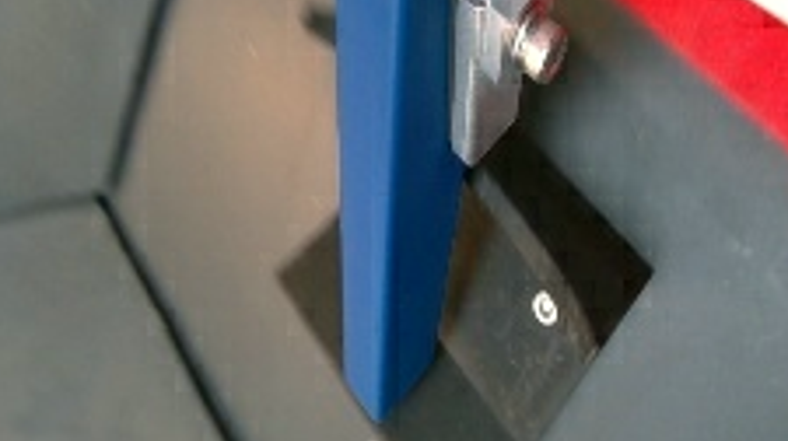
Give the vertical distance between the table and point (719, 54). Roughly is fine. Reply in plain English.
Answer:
Relative to the table, the height of point (719, 54) is 2 inches.
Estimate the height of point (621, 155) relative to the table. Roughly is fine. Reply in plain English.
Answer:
Measured up from the table, point (621, 155) is at 0 inches.
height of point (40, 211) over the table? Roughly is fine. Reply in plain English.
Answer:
Measured up from the table, point (40, 211) is at 1 inch.
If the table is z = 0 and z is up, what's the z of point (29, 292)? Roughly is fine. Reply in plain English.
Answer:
Measured up from the table, point (29, 292) is at 2 inches.
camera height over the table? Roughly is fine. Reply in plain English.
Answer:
The lens's height over the table is 8 inches.
